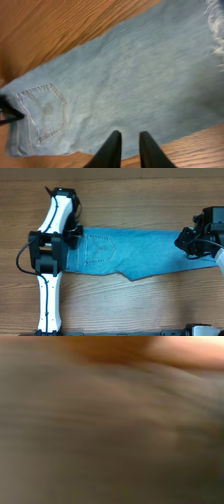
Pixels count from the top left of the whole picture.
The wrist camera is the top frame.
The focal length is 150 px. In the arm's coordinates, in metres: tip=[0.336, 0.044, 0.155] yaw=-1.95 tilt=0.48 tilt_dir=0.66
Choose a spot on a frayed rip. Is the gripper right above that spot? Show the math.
Frayed rip: at (222, 28)
Spot straight below the gripper: (171, 87)
Offset right in the picture: about 0.061 m
Offset up in the picture: about 0.087 m
Picture right, in the arm's axes = (cos(yaw), sin(yaw)) = (cos(-1.95), sin(-1.95)) = (-0.370, -0.929)
Picture up, in the arm's axes = (-sin(yaw), cos(yaw)) = (0.929, -0.370)
Move = offset right * picture right + offset up * picture up = 0.061 * (-0.370, -0.929) + 0.087 * (0.929, -0.370) = (0.058, -0.089) m
New position = tip + move = (0.336, 0.044) + (0.058, -0.089) = (0.394, -0.045) m
Length of the move = sqrt(0.058^2 + (-0.089)^2) = 0.106 m
Lined up (within 0.02 m)? 0.106 >= 0.02, so no
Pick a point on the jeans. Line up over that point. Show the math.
Jeans: at (136, 74)
Spot straight below the gripper: (171, 87)
Offset right in the picture: about -0.062 m
Offset up in the picture: about 0.017 m
Picture right, in the arm's axes = (cos(yaw), sin(yaw)) = (cos(-1.95), sin(-1.95)) = (-0.370, -0.929)
Picture up, in the arm's axes = (-sin(yaw), cos(yaw)) = (0.929, -0.370)
Move = offset right * picture right + offset up * picture up = -0.062 * (-0.370, -0.929) + 0.017 * (0.929, -0.370) = (0.039, 0.051) m
New position = tip + move = (0.336, 0.044) + (0.039, 0.051) = (0.375, 0.095) m
Length of the move = sqrt(0.039^2 + 0.051^2) = 0.064 m
Already lined up (within 0.02 m)? 0.064 >= 0.02, so no
